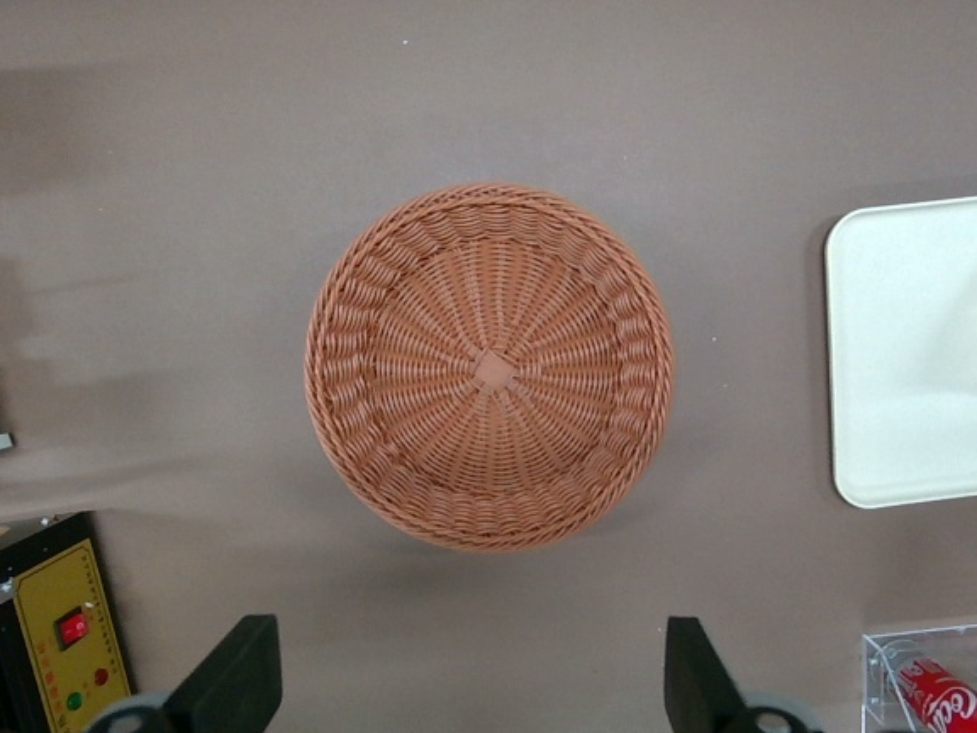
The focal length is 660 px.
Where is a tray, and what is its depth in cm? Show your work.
Pixel: (926, 425)
Edge pixels: (944, 200), (955, 497)
Size in the image = √((955 - 944)² + (497 - 200)²) = 297 px
Actual size ≈ 26.7 cm
Depth = focal length · actual size / size in the image = 660 · 26.7 / 297 = 59.3 cm
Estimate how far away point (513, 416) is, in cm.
57.6
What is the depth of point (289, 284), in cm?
56.5
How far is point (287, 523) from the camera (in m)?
0.60
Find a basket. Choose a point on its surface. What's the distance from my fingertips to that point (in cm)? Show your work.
Where the fingertips would meet: at (478, 627), depth ≈ 16.3 cm
Basket: at (491, 360), depth ≈ 56.9 cm
Ahead = object depth - fingertip depth = 56.9 - 16.3 = 40.6 cm
Right of the fingertips ≈ -1.9 cm
Down from the fingertips ≈ -10.0 cm
Distance = √(ahead² + right² + down²) = √(40.6² + (-1.9)² + (-10.0)²) = 41.9 cm
